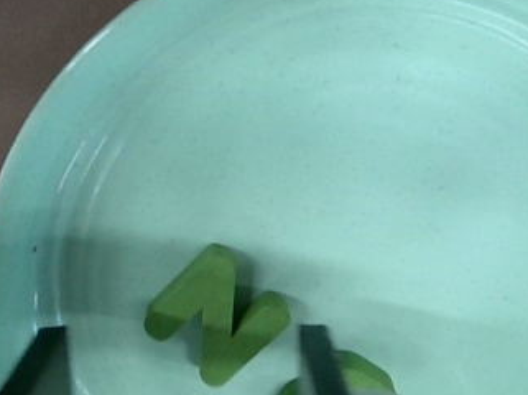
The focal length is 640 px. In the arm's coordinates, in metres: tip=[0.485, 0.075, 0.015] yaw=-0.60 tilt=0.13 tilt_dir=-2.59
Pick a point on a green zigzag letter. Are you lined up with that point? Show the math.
Green zigzag letter: at (219, 313)
Where the gripper would land: (185, 335)
Offset right in the picture: about 0.009 m
Offset up in the picture: about 0.006 m
Picture right, in the arm's axes = (cos(yaw), sin(yaw)) = (cos(-0.60), sin(-0.60)) = (0.825, -0.565)
Picture up, in the arm's axes = (-sin(yaw), cos(yaw)) = (0.565, 0.825)
Move = offset right * picture right + offset up * picture up = 0.009 * (0.825, -0.565) + 0.006 * (0.565, 0.825) = (0.011, 0.000) m
Target = tip + move = (0.485, 0.075) + (0.011, 0.000) = (0.496, 0.075) m
Distance to move = sqrt(0.011^2 + 0.000^2) = 0.011 m
Lined up (within 0.02 m)? 0.011 < 0.02, so yes
